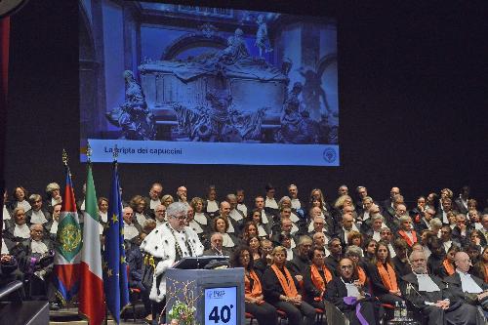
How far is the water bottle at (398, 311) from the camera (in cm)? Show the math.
Opposite edges: (397, 301), (397, 319)
Physical size ≈ 19.5 cm
Size in the image = 319 − 301 = 18 px
Focal length ≈ 760 px
Distance = focal length × physical size ÷ size in the image = 760 × 19.5 ÷ 18 = 823.3 cm
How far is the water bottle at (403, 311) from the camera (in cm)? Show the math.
Opposite edges: (403, 300), (402, 321)
Physical size ≈ 21.5 cm
Size in the image = √((403 − 402)² + (321 − 300)²) = 21 px
Distance = focal length × physical size ÷ size in the image = 760 × 21.5 ÷ 21 = 778.1 cm
